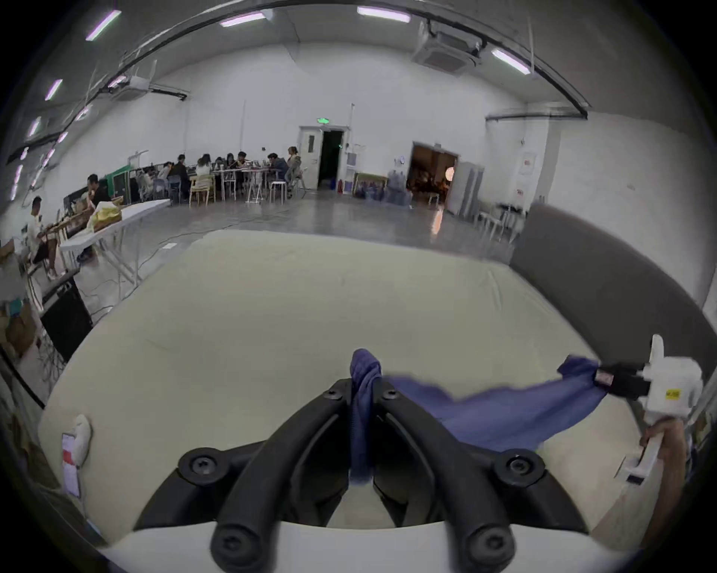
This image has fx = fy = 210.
camera depth of pixel 399,123	520 centimetres
pixel 338,184 depth value	639 centimetres
pixel 203,152 distance from lens	490 centimetres
Distance (pixel 338,184, pixel 399,123)	287 centimetres
camera depth of pixel 461,185	575 centimetres
line length pixel 480,168 to pixel 308,123	552 centimetres
pixel 480,168 observed depth	508 centimetres
pixel 308,123 distance from viewpoint	512 centimetres
